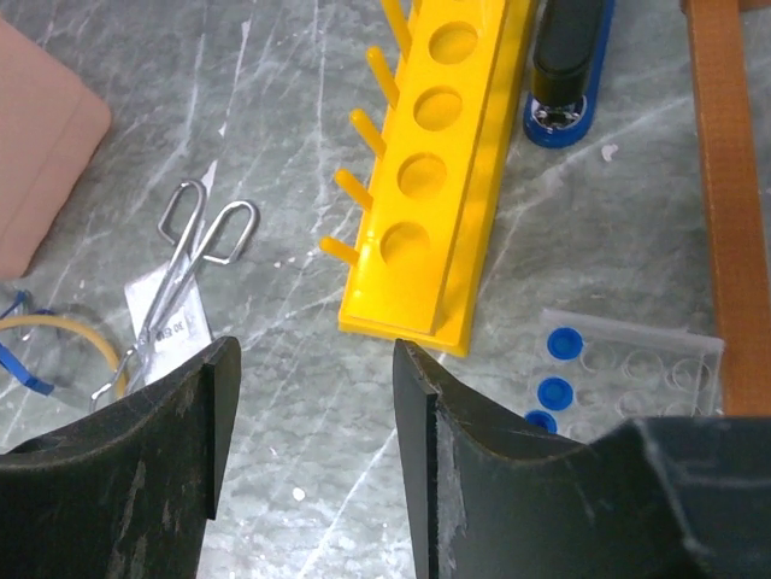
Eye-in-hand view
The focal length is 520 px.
In a camera frame with z pointing forward, is the z-offset from the amber rubber tubing near [23, 320] to the tiny blue cap near [565, 338] negative or positive?
Negative
Trimming the picture from its left side, which would disappear sooner: the metal scissors near [193, 252] or the tiny blue cap near [565, 338]?
The metal scissors
Seen by the camera, which item is not farther right, the amber rubber tubing near [23, 320] or the metal scissors near [193, 252]?
The amber rubber tubing
Advising a photographer using on-camera flash on two matching objects: which risks being underexposed, the tiny blue cap near [565, 338] or the metal scissors near [193, 252]?
The metal scissors
With the origin at the tiny blue cap near [565, 338] and x increasing to the left in the image, is the amber rubber tubing near [23, 320]'s x coordinate positive or negative?
Positive
